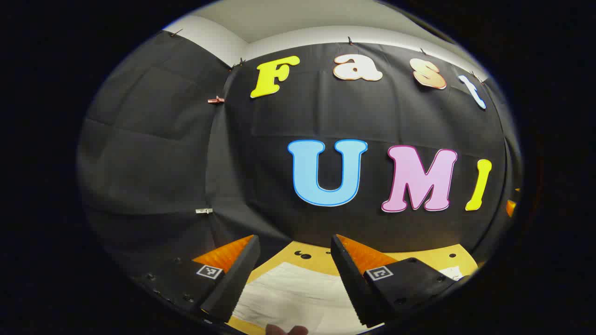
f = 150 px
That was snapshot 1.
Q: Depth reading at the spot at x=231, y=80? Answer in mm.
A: Approx. 691 millimeters.
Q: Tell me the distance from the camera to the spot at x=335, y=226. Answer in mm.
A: Approx. 617 millimeters.
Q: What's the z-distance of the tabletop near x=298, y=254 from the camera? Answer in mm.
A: Approx. 657 millimeters.
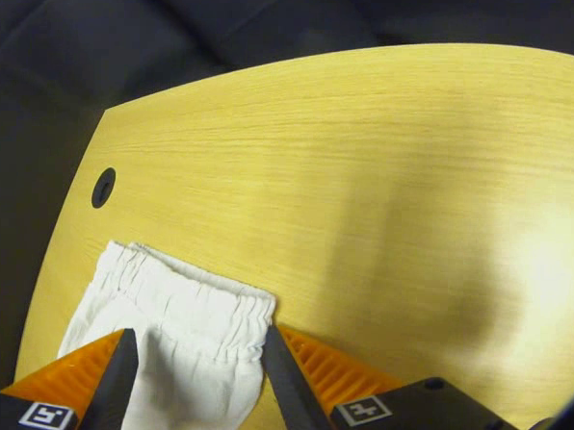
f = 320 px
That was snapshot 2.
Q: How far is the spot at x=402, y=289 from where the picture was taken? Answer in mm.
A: Approx. 128 millimeters.
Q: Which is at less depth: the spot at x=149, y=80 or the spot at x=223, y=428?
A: The spot at x=223, y=428.
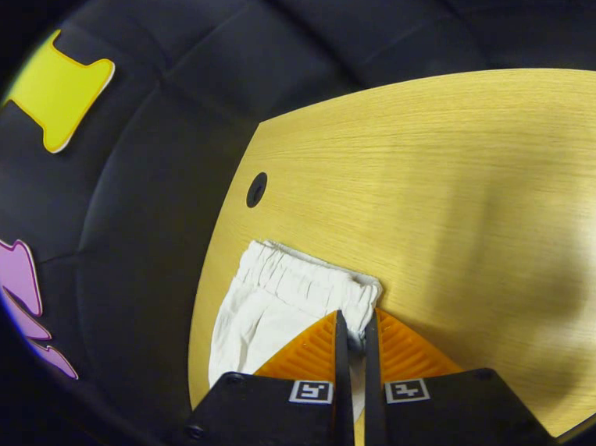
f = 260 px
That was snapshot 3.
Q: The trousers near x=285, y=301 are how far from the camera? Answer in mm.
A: Approx. 181 millimeters.
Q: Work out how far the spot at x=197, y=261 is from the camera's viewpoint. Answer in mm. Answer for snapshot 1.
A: Approx. 72 millimeters.
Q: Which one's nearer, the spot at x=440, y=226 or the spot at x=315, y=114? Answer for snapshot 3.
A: The spot at x=440, y=226.
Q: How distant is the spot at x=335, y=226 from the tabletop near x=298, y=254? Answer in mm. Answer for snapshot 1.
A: Approx. 268 millimeters.
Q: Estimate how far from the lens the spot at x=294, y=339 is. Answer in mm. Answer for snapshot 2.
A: Approx. 131 millimeters.
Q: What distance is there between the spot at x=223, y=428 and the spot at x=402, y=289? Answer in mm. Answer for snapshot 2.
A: Approx. 118 millimeters.
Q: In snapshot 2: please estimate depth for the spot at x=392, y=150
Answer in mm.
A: Approx. 154 millimeters.
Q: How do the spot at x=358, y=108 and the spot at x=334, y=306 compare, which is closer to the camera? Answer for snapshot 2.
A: The spot at x=334, y=306.
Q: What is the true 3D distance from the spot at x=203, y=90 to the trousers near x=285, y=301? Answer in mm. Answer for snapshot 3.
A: Approx. 473 millimeters.
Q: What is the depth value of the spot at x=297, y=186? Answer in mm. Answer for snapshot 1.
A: Approx. 622 millimeters.
